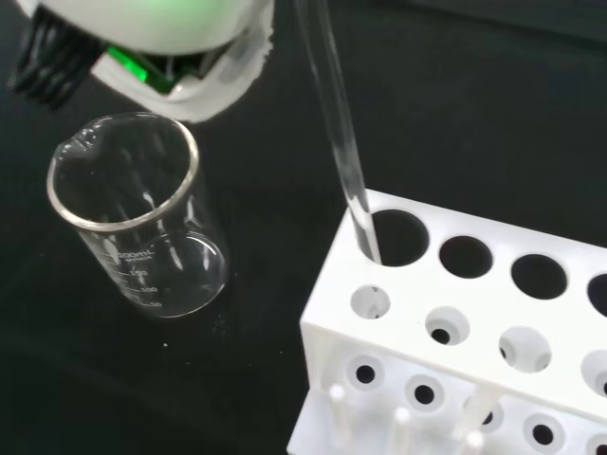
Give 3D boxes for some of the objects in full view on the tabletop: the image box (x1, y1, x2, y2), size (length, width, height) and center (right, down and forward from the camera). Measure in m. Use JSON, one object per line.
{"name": "clear glass beaker", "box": [47, 113, 228, 318], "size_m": [0.068, 0.067, 0.096], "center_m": [-0.078, -0.001, 0.300]}

